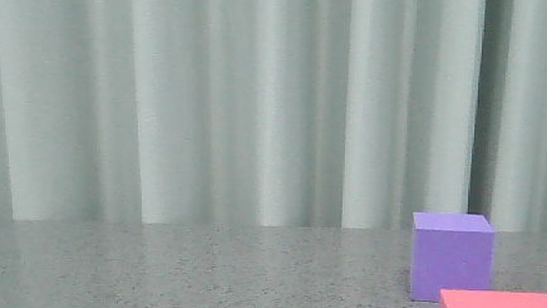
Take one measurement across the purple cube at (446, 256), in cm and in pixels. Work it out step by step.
Actual size ≈ 6.0 cm
Opposite edges: (413, 255), (491, 259)
Apparent size = √((491 − 413)² + (259 − 255)²) = 78 px
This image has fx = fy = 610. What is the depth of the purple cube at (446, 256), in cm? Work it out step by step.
Depth = focal length × actual size / apparent size = 610 × 6.0 / 78 = 46.9 cm
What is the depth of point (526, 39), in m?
0.670
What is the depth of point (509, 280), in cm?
54.9
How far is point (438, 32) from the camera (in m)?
0.681
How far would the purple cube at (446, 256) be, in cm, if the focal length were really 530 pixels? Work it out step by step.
Depth = focal length × actual size / apparent size = 530 × 6.0 / 78 = 40.8 cm
